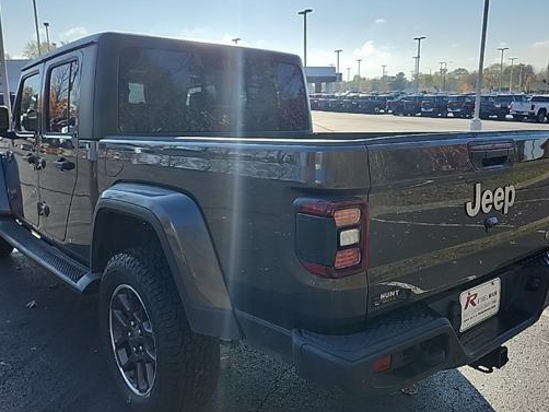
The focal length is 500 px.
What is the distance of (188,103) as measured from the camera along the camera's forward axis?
3513 millimetres

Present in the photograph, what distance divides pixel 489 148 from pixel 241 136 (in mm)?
2015

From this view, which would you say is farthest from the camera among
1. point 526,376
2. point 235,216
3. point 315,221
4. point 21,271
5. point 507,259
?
point 21,271

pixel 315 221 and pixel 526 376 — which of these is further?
pixel 526 376

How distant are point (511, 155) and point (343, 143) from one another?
113 cm

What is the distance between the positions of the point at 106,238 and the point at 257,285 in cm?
136

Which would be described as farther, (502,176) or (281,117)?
(281,117)

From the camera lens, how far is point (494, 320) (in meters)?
2.55

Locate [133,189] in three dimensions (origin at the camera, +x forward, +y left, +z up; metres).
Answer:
(2.63, 0.73, 0.09)

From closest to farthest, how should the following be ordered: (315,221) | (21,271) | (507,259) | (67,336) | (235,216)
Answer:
(315,221) → (235,216) → (507,259) → (67,336) → (21,271)

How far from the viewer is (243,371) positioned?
3248 millimetres

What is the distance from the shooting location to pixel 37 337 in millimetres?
3759

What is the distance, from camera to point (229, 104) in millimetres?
3736

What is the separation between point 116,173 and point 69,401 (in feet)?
4.41

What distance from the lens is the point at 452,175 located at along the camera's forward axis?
83.6 inches

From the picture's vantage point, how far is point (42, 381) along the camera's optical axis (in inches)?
124

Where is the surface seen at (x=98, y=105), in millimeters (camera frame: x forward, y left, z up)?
(3103, 1083, 622)

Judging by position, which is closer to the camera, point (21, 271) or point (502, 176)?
point (502, 176)

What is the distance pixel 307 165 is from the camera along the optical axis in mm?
1809

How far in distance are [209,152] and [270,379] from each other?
163 cm

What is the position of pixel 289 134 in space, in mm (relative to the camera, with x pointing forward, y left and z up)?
(4070, -122, 583)

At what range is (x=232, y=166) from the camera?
6.92ft

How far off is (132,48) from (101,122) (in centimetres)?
54
